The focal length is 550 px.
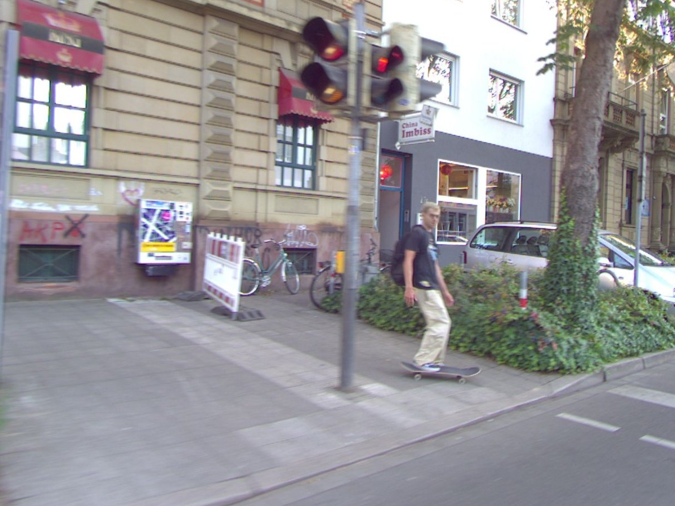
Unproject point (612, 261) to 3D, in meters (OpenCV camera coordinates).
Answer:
(4.74, 0.14, 9.71)

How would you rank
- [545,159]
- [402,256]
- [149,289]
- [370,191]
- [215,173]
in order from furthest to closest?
1. [545,159]
2. [370,191]
3. [215,173]
4. [149,289]
5. [402,256]

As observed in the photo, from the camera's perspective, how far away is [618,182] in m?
22.3

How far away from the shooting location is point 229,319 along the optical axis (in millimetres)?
7621

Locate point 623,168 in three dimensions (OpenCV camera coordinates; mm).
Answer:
(12031, -3452, 23581)

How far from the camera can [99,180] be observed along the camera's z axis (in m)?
8.73

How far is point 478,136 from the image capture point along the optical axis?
15.9 metres

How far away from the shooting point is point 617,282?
8.55 metres

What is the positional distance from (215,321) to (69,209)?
118 inches

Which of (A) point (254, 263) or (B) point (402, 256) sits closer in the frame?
(B) point (402, 256)

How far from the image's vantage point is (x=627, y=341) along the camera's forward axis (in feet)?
23.4

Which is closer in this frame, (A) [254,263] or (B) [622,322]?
(B) [622,322]

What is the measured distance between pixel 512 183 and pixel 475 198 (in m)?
2.34

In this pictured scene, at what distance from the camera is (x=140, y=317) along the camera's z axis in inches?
289

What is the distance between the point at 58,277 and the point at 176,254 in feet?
6.11

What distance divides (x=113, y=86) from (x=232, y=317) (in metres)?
4.29

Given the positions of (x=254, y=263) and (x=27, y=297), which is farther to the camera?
(x=254, y=263)

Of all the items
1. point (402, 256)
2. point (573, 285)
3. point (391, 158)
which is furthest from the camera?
point (391, 158)

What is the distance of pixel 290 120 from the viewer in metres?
11.4

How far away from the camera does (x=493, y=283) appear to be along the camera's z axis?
775 cm

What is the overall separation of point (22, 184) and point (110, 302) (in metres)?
2.15

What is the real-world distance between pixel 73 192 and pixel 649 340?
8.56 meters

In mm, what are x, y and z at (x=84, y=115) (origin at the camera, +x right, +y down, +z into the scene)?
(-4066, -2122, 8593)
